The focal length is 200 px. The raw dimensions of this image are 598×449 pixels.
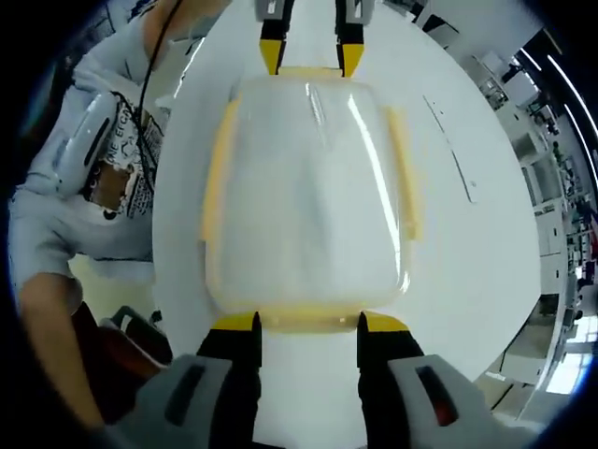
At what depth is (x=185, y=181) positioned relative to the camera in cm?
23.1

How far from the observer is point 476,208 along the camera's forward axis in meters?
0.317

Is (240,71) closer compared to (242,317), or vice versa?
(242,317)

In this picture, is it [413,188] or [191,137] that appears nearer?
[191,137]

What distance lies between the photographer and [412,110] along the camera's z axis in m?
0.335

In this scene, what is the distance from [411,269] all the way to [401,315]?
70mm

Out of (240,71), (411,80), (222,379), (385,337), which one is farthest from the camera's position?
(411,80)

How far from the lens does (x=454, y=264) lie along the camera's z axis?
0.278m

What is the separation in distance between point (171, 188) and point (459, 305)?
514 mm

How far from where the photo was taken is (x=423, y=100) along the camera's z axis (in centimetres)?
35.7

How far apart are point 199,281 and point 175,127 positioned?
25.4 cm

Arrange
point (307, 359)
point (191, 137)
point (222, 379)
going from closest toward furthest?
point (222, 379)
point (307, 359)
point (191, 137)

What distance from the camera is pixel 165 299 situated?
0.649ft

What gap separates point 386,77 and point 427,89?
0.492 feet

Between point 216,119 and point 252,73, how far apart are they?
138 mm

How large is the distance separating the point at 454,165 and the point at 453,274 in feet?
0.759

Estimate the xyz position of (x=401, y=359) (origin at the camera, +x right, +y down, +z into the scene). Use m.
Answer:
(0.036, 0.052, 0.059)

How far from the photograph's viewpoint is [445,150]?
329 mm

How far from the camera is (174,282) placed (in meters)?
0.205

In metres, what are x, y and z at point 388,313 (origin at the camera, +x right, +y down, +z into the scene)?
(0.110, 0.120, 0.244)

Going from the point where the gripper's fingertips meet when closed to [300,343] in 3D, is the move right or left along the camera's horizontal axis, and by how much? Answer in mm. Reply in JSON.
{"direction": "left", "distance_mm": 24}

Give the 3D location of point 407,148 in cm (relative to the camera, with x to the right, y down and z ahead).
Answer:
(17.7, -14.5, 30.5)

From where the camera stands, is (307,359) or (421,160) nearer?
(307,359)

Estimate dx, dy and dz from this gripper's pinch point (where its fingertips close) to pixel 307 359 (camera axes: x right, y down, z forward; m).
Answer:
(-0.014, 0.115, 0.088)

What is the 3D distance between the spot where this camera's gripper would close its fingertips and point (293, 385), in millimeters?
178

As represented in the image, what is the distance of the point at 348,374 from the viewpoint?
0.715 feet

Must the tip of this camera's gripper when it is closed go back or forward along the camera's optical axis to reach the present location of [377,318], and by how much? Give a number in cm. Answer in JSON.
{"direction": "back", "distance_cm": 3.4}
